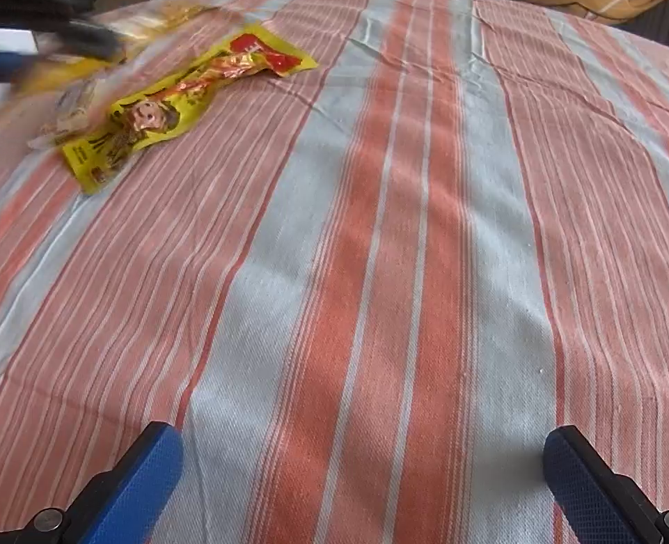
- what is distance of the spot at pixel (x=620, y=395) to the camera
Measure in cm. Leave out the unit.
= 11.8
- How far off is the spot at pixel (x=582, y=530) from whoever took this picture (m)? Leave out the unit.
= 0.074
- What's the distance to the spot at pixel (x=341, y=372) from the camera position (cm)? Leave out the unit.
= 13.2
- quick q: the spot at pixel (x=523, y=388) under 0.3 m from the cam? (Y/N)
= Y
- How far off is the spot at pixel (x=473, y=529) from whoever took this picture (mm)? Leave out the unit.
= 98
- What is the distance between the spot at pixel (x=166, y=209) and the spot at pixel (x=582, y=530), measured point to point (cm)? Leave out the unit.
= 19.6
